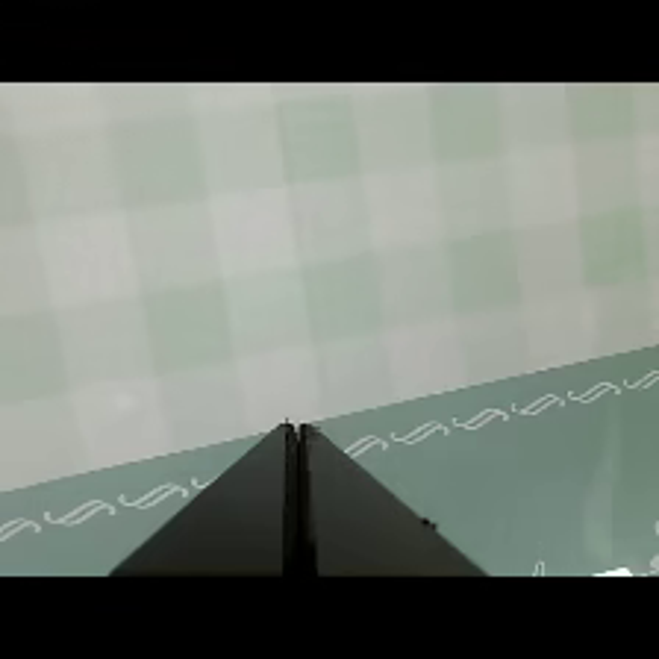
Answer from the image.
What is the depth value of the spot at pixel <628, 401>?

0.398 m

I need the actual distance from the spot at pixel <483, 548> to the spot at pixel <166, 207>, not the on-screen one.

0.245 m

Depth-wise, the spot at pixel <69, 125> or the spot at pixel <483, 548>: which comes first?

The spot at pixel <69, 125>

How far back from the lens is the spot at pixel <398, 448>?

0.368 m

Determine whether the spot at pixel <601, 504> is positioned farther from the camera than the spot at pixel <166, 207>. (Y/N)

Y

